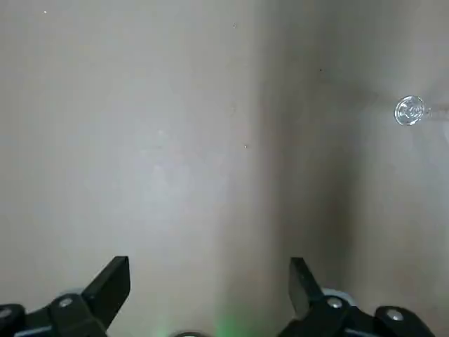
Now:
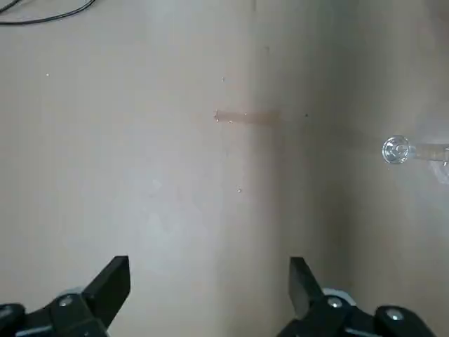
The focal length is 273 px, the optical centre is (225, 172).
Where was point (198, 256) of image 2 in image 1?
[200, 212]
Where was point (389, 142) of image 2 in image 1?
[402, 103]
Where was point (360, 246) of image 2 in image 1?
[363, 207]
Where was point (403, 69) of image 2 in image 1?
[429, 20]
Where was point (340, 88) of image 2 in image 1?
[357, 41]
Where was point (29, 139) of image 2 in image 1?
[25, 85]
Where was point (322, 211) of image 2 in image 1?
[327, 172]
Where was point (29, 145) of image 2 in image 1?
[26, 92]
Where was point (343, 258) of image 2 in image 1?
[344, 218]
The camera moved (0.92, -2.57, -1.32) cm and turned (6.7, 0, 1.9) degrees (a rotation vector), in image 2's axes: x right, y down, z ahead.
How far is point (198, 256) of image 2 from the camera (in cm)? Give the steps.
In image 1: (200, 212)
Lens distortion: small
Without the rotation = (200, 212) rotated by (-6.7, 0, -1.9) degrees = (201, 246)
Parallax in y = 246 - 256 = -10 px
Pixels from centre = 246 - 172 = 74 px
Depth = (focal length × move down - pixels from centre × move ahead) / parallax = (273 × (-2.57) - 74 × (-1.32)) / (-10) = (-701.61 - (-97.68)) / (-10) = -603.93 / (-10) = 60.4 cm
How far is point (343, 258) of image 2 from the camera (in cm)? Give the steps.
In image 1: (344, 218)
Lens distortion: small
Without the rotation = (344, 218) rotated by (-6.7, 0, -1.9) degrees = (349, 248)
Parallax in y = 248 - 258 = -10 px
Pixels from centre = 248 - 172 = 76 px
Depth = (focal length × move down - pixels from centre × move ahead) / parallax = (273 × (-2.57) - 76 × (-1.32)) / (-10) = (-701.61 - (-100.32)) / (-10) = -601.29 / (-10) = 60.1 cm
